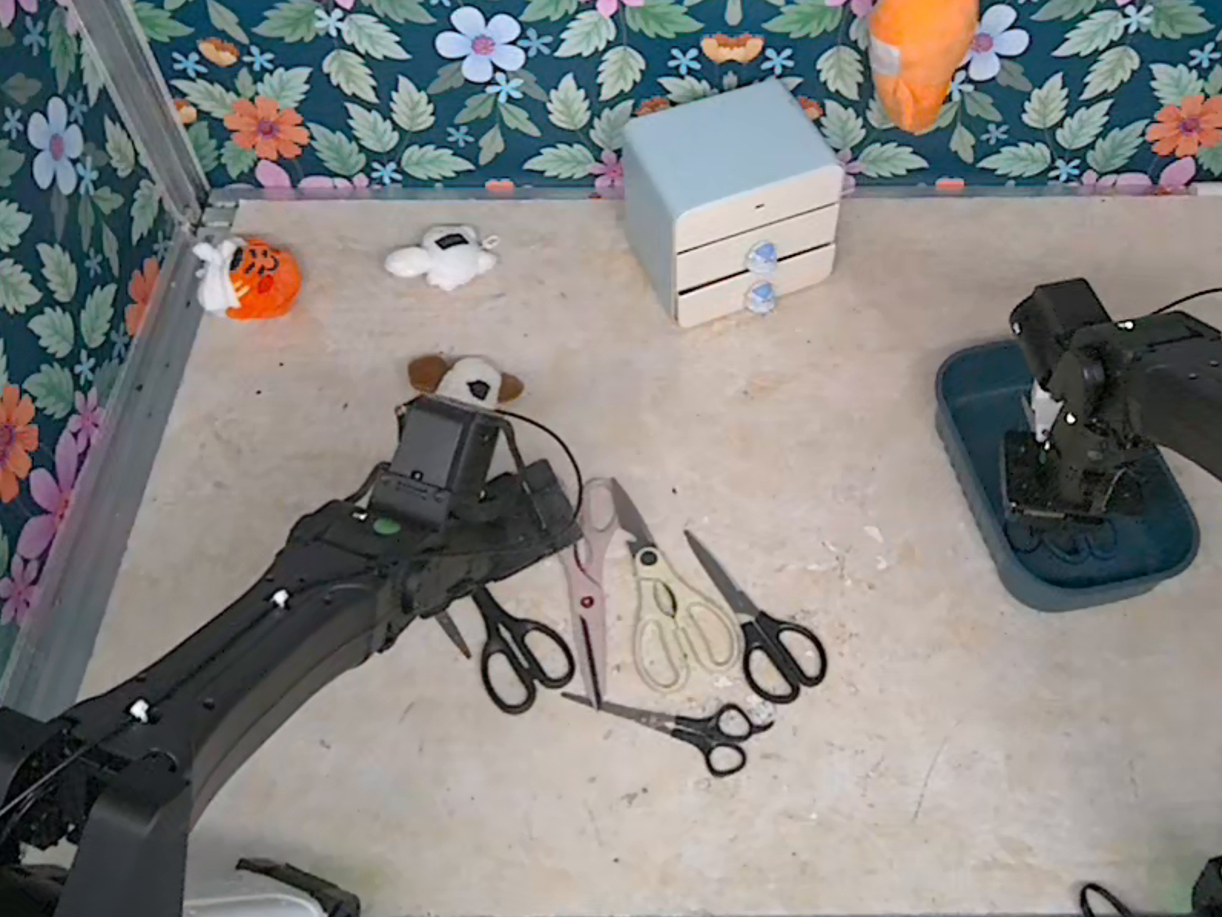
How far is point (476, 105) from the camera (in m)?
1.187
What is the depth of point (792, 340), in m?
1.116
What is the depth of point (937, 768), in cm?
85.0
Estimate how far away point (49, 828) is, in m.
0.469
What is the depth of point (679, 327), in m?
1.107
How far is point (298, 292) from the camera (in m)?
1.124
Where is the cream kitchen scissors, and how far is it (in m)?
(676, 621), 0.916 m
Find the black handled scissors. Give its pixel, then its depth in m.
(782, 659), 0.902 m
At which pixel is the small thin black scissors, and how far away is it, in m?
(722, 734), 0.861 m
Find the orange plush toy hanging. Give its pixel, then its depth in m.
(928, 19), 0.983 m
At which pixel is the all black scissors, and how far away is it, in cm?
(519, 655), 90.2 cm
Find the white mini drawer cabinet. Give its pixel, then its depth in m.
(733, 197), 1.017 m
